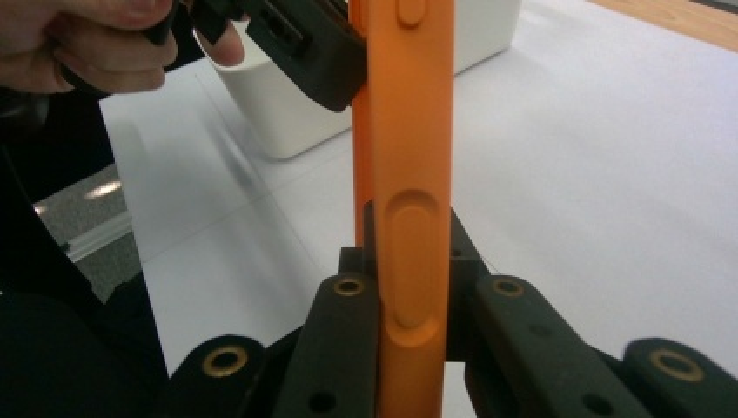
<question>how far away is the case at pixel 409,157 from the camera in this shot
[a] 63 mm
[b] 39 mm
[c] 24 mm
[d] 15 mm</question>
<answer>[a]</answer>
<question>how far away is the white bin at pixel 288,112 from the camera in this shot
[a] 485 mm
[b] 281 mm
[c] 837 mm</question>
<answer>[b]</answer>
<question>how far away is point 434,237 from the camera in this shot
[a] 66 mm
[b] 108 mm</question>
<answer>[a]</answer>
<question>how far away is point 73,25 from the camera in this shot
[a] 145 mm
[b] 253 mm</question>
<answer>[a]</answer>
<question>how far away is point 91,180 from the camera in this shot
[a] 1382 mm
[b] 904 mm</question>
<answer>[a]</answer>
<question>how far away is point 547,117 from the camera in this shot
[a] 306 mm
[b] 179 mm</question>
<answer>[a]</answer>
